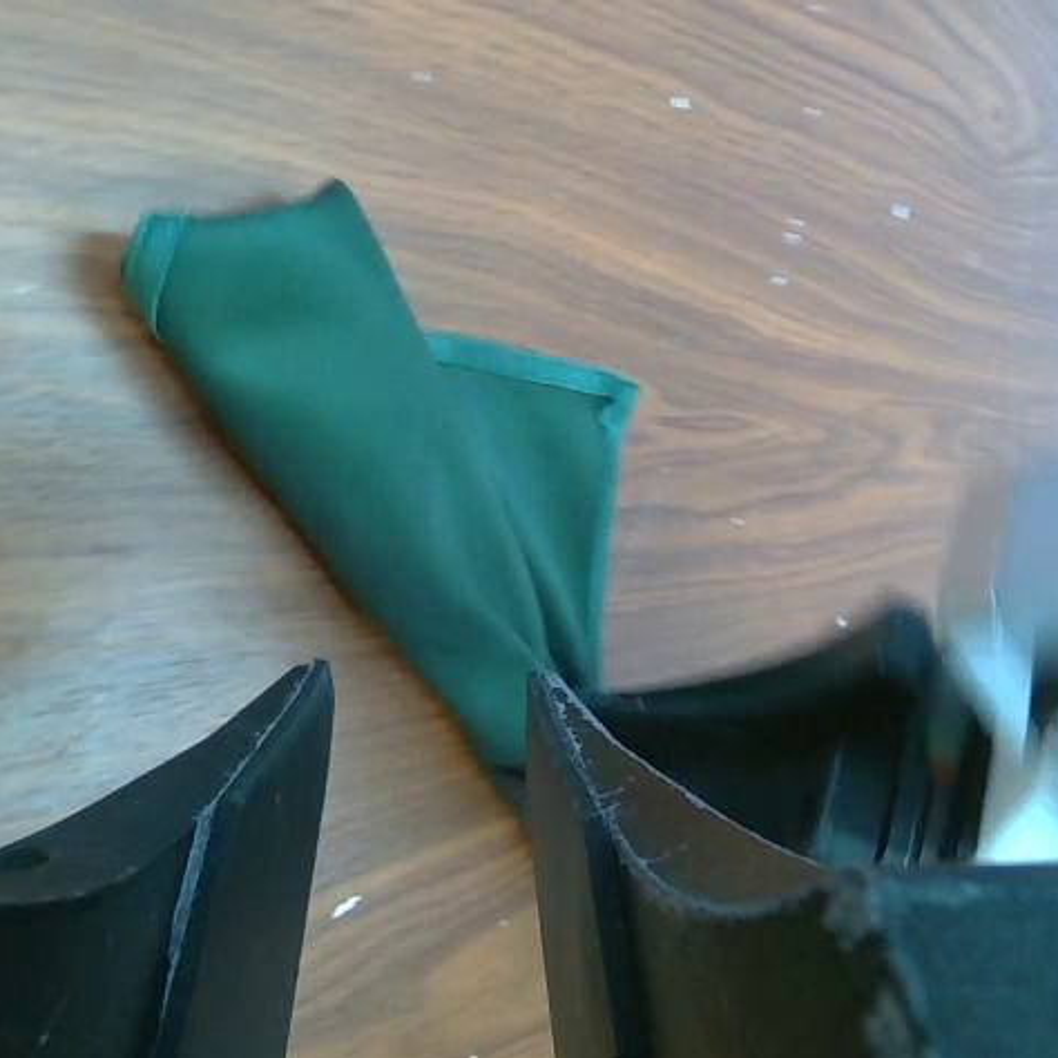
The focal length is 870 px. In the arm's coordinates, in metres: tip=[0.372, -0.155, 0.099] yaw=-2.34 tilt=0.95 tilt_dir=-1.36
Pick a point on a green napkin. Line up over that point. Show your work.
Green napkin: at (443, 467)
Spot straight below the gripper: (223, 612)
Gap right in the picture ≈ 0.054 m
Gap up in the picture ≈ 0.035 m
Picture right, in the arm's axes = (cos(yaw), sin(yaw)) = (cos(-2.34), sin(-2.34)) = (-0.696, -0.718)
Picture up, in the arm's axes = (-sin(yaw), cos(yaw)) = (0.718, -0.696)
Move = gap right × picture right + gap up × picture up = 0.054 × (-0.696, -0.718) + 0.035 × (0.718, -0.696) = (-0.012, -0.063) m
Target = tip + move = (0.372, -0.155) + (-0.012, -0.063) = (0.360, -0.218) m
Distance to move = √((-0.012)² + (-0.063)²) = 0.064 m
Lined up before moving (within 0.02 m)? 0.064 ≥ 0.02, so no
